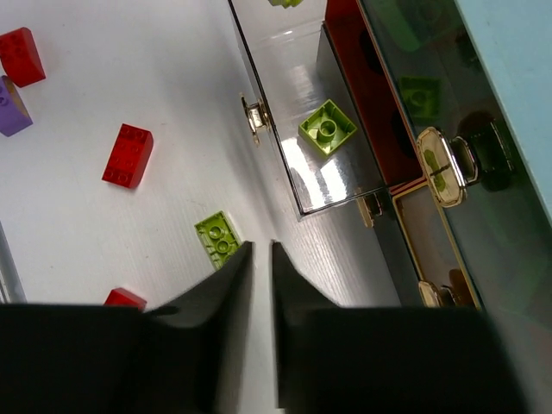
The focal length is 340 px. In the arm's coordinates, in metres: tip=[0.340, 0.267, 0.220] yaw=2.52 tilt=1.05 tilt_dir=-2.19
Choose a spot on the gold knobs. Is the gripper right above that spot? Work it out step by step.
Gold knobs: pixel (440, 159)
Going straight down, the gripper lands at: (271, 259)
Gap right in the image ~ 0.082 m
Gap up in the image ~ 0.042 m
Image right, in the arm's axes = (cos(yaw), sin(yaw)) = (cos(2.52), sin(2.52)) = (-0.813, 0.582)
Image up, in the arm's axes = (-sin(yaw), cos(yaw)) = (-0.582, -0.813)
Move = gap right * image right + gap up * image up = 0.082 * (-0.813, 0.582) + 0.042 * (-0.582, -0.813) = (-0.091, 0.014) m
Target = tip + move = (0.340, 0.267) + (-0.091, 0.014) = (0.249, 0.281) m
Length of the move = sqrt((-0.091)**2 + 0.014**2) = 0.092 m
Lined up (within 0.02 m)? 0.092 >= 0.02, so no
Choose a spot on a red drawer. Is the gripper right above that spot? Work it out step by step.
Red drawer: pixel (344, 43)
Going straight down, the gripper lands at: (271, 259)
Gap right in the image ~ 0.061 m
Gap up in the image ~ 0.177 m
Image right, in the arm's axes = (cos(yaw), sin(yaw)) = (cos(2.52), sin(2.52)) = (-0.813, 0.582)
Image up, in the arm's axes = (-sin(yaw), cos(yaw)) = (-0.582, -0.813)
Move = gap right * image right + gap up * image up = 0.061 * (-0.813, 0.582) + 0.177 * (-0.582, -0.813) = (-0.153, -0.108) m
Target = tip + move = (0.340, 0.267) + (-0.153, -0.108) = (0.187, 0.159) m
Length of the move = sqrt((-0.153)**2 + (-0.108)**2) = 0.187 m
Lined up (within 0.02 m)? 0.187 >= 0.02, so no
